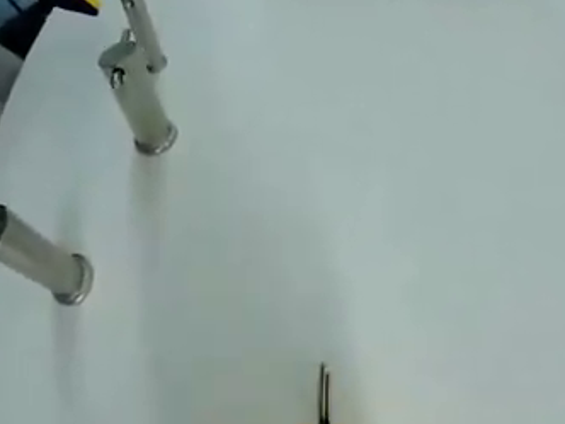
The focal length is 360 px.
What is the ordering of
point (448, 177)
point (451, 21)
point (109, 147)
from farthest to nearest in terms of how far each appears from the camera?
point (451, 21) > point (109, 147) > point (448, 177)

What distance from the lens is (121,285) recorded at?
0.156 m

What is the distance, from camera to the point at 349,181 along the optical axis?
0.578 feet

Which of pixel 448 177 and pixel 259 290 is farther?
pixel 448 177

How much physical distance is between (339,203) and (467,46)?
18.5 cm

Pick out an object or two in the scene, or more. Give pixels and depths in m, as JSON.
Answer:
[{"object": "cotter pin", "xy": [322, 399], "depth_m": 0.128}]

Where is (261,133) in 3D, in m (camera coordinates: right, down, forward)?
(-0.012, -0.043, 0.193)

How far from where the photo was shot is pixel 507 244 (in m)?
0.157

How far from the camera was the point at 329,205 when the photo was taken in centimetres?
17.0

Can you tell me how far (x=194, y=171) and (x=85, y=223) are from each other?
0.066 metres

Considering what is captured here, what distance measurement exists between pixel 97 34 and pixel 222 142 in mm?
201

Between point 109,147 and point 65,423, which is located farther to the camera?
point 109,147

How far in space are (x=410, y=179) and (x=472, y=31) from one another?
18.3 cm

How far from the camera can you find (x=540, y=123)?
19.8cm

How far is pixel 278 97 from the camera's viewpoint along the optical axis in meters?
0.206

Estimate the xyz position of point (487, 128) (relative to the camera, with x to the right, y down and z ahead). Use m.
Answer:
(0.124, -0.056, 0.193)

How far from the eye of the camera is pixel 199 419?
0.127 m

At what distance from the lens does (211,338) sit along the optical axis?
14.3 cm
